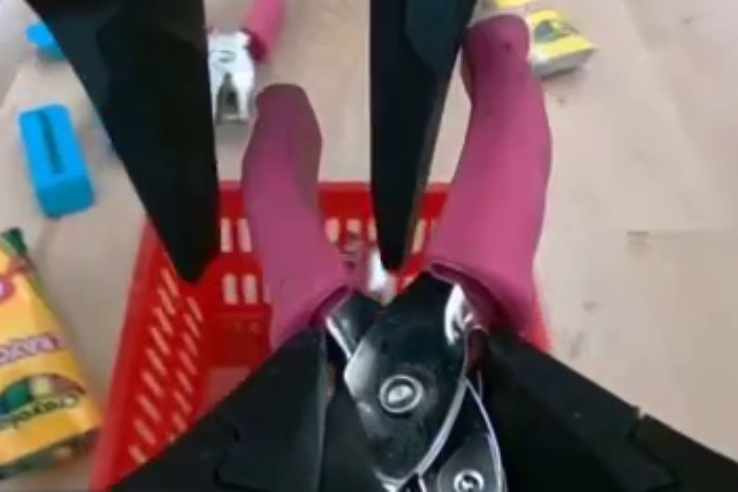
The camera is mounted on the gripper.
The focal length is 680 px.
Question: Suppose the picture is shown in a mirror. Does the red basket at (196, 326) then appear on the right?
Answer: yes

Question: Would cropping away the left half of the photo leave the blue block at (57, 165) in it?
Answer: no

